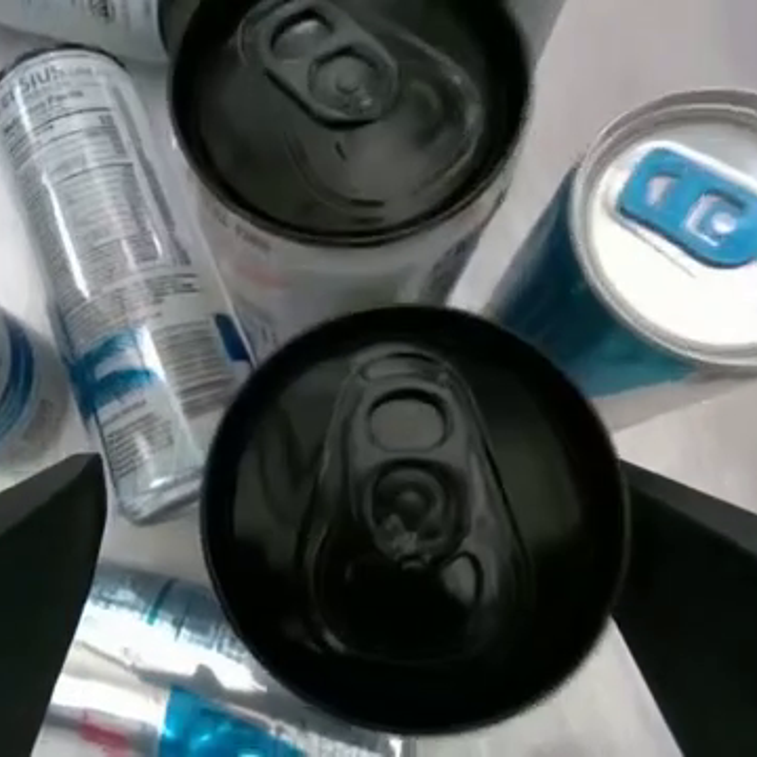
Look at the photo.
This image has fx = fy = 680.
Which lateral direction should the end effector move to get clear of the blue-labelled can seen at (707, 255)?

Left

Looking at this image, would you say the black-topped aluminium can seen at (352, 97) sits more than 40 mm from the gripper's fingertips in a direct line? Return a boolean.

True

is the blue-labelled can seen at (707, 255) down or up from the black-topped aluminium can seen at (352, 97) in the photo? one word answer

Down

